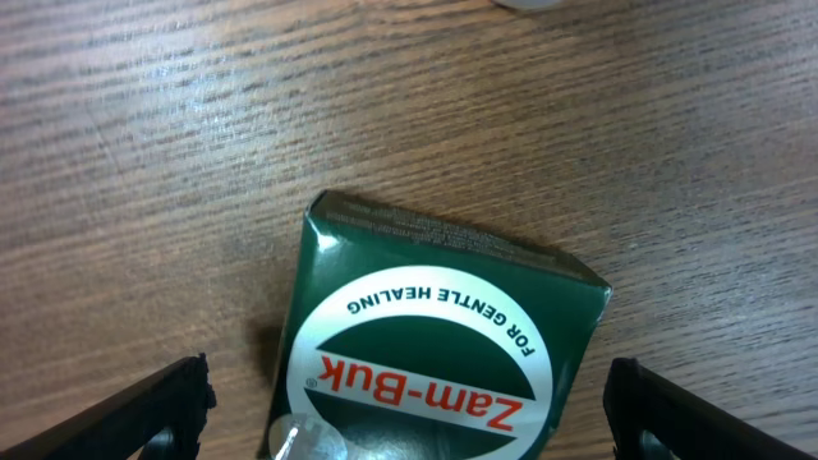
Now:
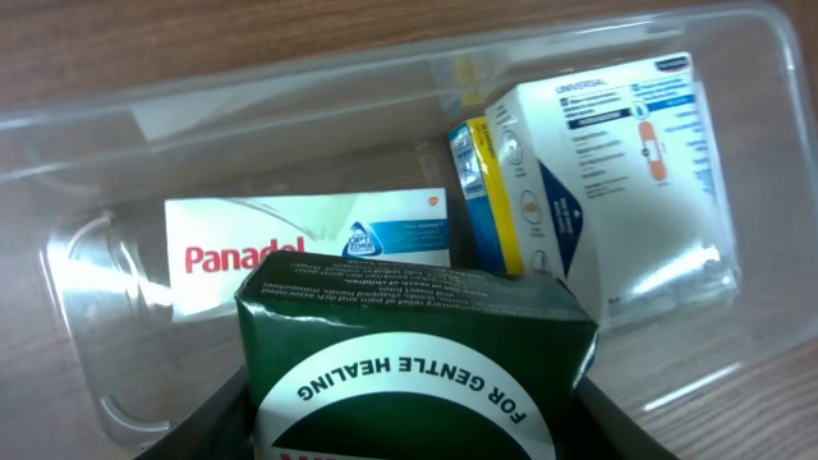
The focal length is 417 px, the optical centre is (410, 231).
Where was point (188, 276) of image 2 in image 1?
out of view
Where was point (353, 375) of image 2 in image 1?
moved
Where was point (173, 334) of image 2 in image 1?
out of view
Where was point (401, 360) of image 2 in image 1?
moved
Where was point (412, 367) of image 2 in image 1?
moved
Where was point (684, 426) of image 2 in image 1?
out of view
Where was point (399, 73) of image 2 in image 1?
out of view
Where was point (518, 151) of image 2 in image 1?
out of view
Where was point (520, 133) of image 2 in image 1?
out of view
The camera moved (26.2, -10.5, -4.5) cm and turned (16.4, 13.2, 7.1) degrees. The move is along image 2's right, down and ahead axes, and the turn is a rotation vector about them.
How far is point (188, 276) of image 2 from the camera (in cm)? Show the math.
Match in image 1: out of view, so can't triangulate
Estimated depth ≈ 16.5 cm
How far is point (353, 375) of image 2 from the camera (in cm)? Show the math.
Match in image 1: it moved, so can't triangulate
Estimated depth ≈ 6.8 cm
